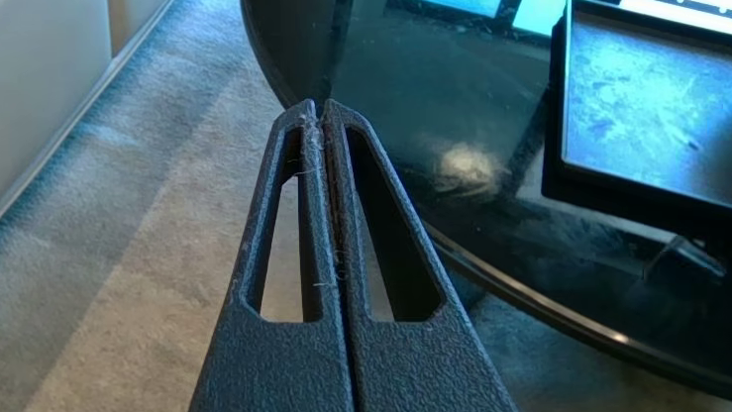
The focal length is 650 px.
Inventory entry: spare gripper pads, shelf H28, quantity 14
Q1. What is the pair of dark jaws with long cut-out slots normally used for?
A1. They are normally used for gripping and picking up objects.

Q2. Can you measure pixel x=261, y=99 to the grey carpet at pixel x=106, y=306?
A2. 477 mm

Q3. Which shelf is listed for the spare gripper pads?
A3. Shelf H28

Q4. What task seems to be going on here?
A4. No clear task; the gripper is closed and empty

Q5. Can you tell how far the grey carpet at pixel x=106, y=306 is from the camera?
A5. 871 mm

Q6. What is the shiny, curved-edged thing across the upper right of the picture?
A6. It is a dark, glossy tabletop with a rounded edge.

